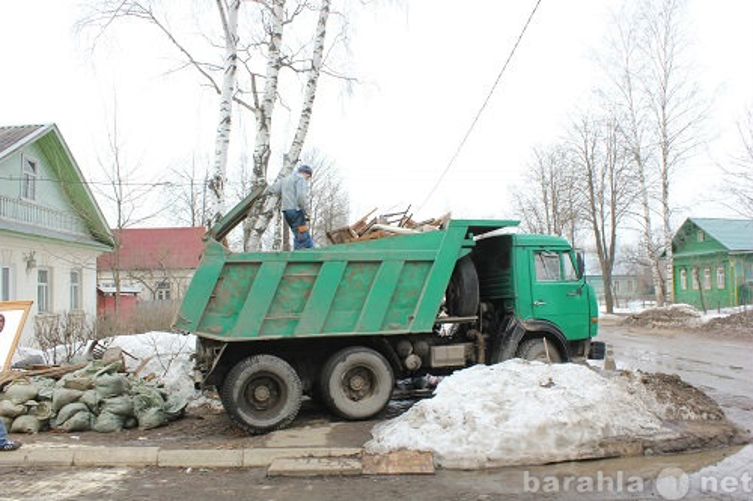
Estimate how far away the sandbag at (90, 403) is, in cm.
744.5
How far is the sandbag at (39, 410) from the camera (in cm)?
738.3
